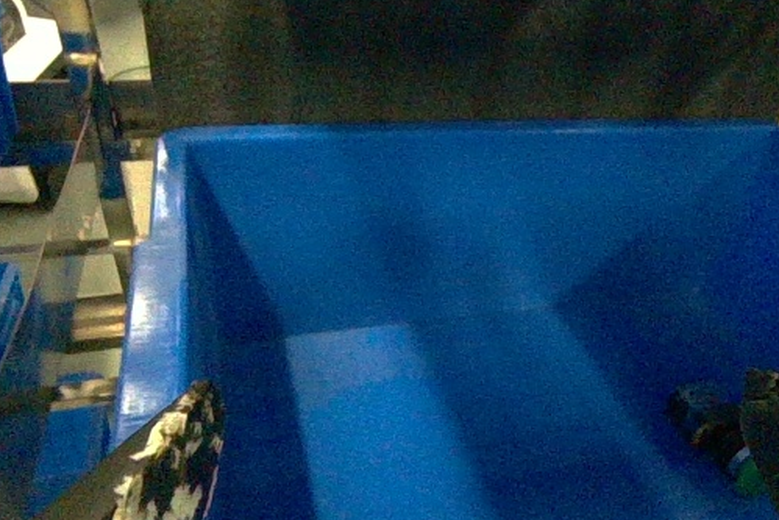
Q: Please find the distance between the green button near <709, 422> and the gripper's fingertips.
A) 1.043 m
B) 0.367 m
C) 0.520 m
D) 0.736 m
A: B
